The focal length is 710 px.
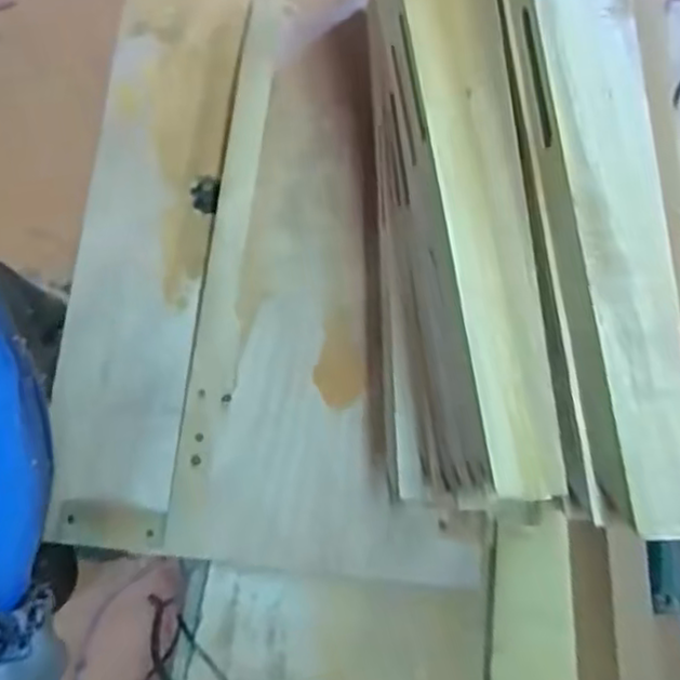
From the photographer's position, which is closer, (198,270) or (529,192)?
(529,192)

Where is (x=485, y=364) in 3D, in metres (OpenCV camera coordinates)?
(0.086, 0.012, 0.461)

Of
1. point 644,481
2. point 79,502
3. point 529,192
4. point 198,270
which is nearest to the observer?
point 644,481

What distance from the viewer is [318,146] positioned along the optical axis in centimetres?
78.3

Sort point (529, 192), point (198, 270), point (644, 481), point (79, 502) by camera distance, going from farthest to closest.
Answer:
point (198, 270) → point (79, 502) → point (529, 192) → point (644, 481)

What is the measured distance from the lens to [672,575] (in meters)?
0.698

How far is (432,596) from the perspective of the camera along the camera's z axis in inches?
28.51

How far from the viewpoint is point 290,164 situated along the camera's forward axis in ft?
2.517

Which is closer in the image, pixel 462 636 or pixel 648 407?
pixel 648 407

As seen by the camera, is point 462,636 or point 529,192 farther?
point 462,636

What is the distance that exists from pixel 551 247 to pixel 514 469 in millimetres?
137

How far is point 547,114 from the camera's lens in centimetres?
47.7

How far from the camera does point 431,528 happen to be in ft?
2.329

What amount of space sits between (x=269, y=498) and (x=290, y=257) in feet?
0.803

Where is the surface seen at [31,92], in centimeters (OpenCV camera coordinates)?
(-68.7, -55.0, 144.6)

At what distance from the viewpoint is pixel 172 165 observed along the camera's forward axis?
74.4 cm

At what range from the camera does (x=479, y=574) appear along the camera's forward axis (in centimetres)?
71.8

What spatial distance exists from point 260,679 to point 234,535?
0.418ft

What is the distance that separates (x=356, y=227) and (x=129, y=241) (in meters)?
0.261

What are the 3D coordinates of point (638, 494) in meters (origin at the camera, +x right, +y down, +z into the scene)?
(0.154, 0.077, 0.424)

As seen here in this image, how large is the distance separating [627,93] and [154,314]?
18.47 inches

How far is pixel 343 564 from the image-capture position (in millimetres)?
713

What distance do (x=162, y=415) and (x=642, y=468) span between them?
1.387ft
